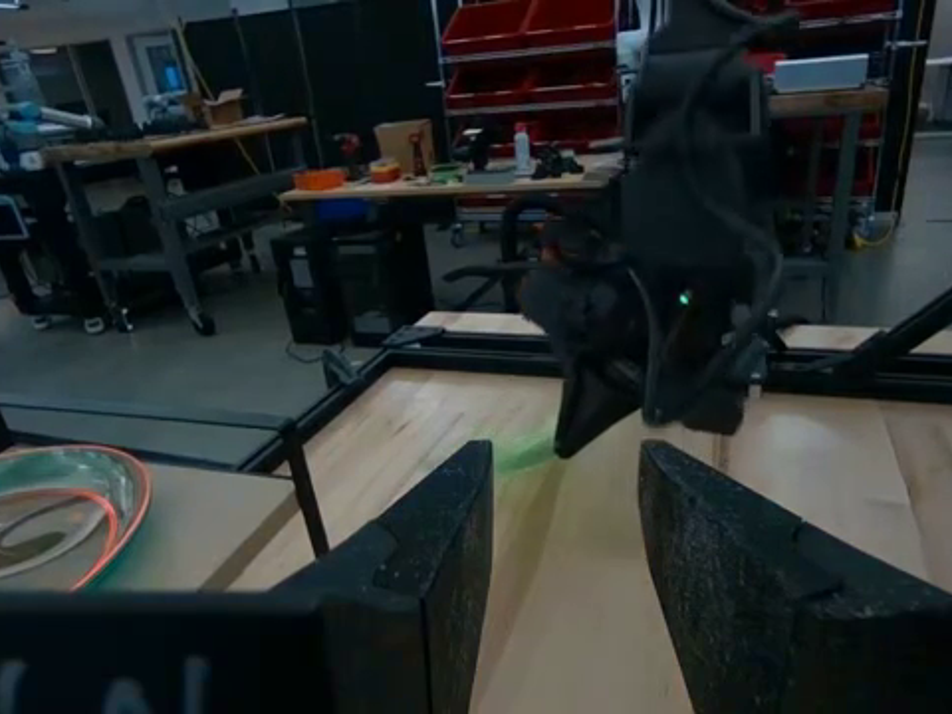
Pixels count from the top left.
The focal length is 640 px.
[request] How far to the left or right of where the gripper is pointing is the orange-rimmed plate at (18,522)? Give it in cm.
[reply] 23.1 cm left
[request] If the end effector travels 9 cm straight along where it's pointed, does it stop short of the orange-rimmed plate? Yes or no?
[reply] yes
